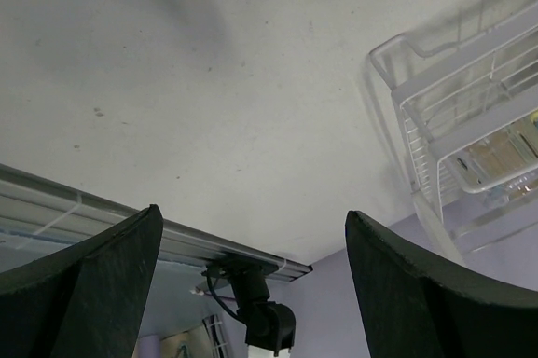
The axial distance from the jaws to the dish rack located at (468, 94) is 256 mm.
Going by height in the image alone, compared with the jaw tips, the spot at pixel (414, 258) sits lower.
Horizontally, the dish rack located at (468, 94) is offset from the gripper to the right.
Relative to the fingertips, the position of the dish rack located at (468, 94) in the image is higher.
